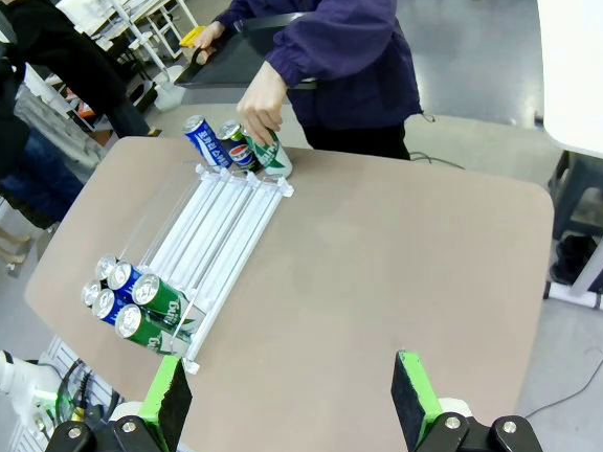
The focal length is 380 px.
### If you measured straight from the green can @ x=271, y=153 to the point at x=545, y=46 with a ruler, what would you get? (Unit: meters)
0.721 m.

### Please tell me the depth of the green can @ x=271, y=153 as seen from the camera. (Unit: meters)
0.680 m.

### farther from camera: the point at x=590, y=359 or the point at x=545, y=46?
The point at x=590, y=359.

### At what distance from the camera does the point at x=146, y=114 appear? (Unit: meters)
3.047 m.

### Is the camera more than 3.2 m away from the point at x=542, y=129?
No.

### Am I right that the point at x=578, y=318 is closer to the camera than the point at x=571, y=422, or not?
No.

